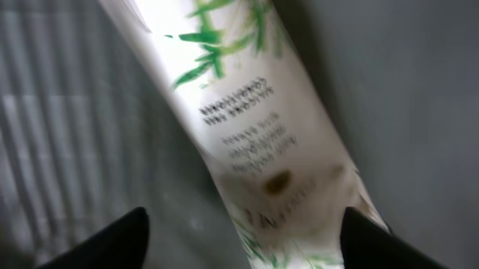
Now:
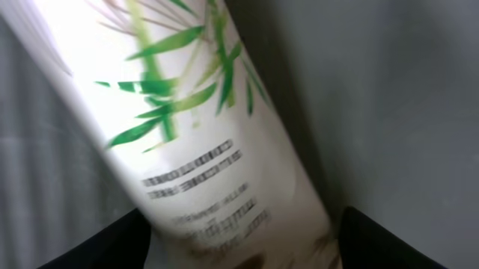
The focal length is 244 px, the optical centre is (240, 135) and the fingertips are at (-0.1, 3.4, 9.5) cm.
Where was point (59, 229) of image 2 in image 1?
[118, 167]
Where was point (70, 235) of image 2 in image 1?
[127, 171]
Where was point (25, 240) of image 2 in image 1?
[95, 176]
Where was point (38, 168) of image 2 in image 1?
[100, 119]
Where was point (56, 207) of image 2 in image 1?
[115, 149]
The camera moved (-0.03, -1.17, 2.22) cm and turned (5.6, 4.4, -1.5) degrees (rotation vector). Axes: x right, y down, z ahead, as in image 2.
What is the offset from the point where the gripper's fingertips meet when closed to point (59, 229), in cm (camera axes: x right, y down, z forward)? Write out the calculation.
Same point in image 1: (118, 167)
Lens distortion: small
With the camera's turn undone = (118, 167) rotated by (-5.6, -4.4, 1.5) degrees = (90, 190)
Disparity in y = 190 - 229 = -39 px
Pixels from centre = 190 - 135 = 55 px
Depth = (focal length * move down - pixels from centre * move ahead) / disparity = (244 * (-1.17) - 55 * 2.22) / (-39) = (-285.48 - 122.1) / (-39) = -407.58 / (-39) = 10.5 cm
Right of the camera = (x - centre x) * depth / focal length = (59 - 240) * 10.5 / 244 = -7.8 cm
Down from the camera = (y - centre y) * depth / focal length = (229 - 135) * 10.5 / 244 = 4.0 cm
Offset = (right, down, depth) - fingertips = (-7.8, 4.0, 10.5) - (-0.1, 3.4, 9.5) = (-7.7, 0.6, 1.0) cm
If I closed now, would that point be between the fingertips? no
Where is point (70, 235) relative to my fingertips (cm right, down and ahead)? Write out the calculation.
Same point in image 1: (127, 171)
Lens distortion: small
With the camera's turn undone = (127, 171) rotated by (-5.6, -4.4, 1.5) degrees = (100, 194)
Disparity in y = 194 - 235 = -41 px
Pixels from centre = 194 - 135 = 59 px
Depth = (focal length * move down - pixels from centre * move ahead) / disparity = (244 * (-1.17) - 59 * 2.22) / (-41) = (-285.48 - 130.98) / (-41) = -416.46 / (-41) = 10.2 cm
Right of the camera = (x - centre x) * depth / focal length = (70 - 240) * 10.2 / 244 = -7.1 cm
Down from the camera = (y - centre y) * depth / focal length = (235 - 135) * 10.2 / 244 = 4.2 cm
Offset = (right, down, depth) - fingertips = (-7.1, 4.2, 10.2) - (-0.1, 3.4, 9.5) = (-7.0, 0.8, 0.7) cm
If I closed now, would that point be between the fingertips? no
